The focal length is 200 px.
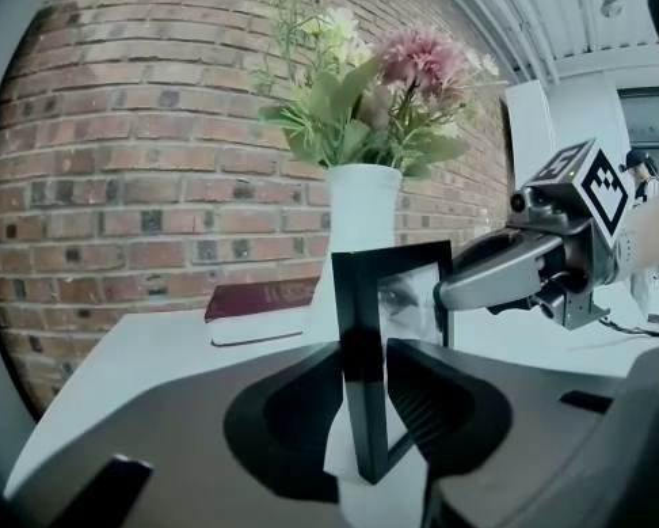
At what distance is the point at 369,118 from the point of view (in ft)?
0.363

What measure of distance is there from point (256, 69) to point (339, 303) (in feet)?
1.706

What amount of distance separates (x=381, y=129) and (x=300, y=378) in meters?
0.142

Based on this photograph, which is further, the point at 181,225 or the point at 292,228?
the point at 292,228

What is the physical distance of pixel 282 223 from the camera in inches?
17.14

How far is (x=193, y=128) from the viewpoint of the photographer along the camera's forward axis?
316 mm

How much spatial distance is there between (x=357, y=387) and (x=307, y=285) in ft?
0.995

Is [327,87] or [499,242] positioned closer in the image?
[327,87]

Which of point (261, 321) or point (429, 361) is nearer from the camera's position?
point (429, 361)

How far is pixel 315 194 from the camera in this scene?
455mm

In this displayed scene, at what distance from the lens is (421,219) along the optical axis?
2.062 ft

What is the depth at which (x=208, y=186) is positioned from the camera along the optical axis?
1.171 feet

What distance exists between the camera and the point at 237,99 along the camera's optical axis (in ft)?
1.099

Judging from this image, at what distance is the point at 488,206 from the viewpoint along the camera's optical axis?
881 millimetres

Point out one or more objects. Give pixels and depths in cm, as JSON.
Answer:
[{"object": "white vase", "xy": [364, 209], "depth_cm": 13.0}]

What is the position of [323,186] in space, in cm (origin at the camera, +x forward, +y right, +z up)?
(45.8, -1.8, 18.0)

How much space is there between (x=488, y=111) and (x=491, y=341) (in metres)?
1.369

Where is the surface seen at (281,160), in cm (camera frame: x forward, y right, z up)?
(40.6, -10.9, 21.7)
